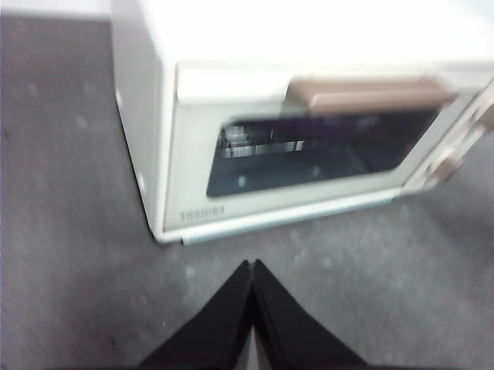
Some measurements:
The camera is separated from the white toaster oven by 237 millimeters.
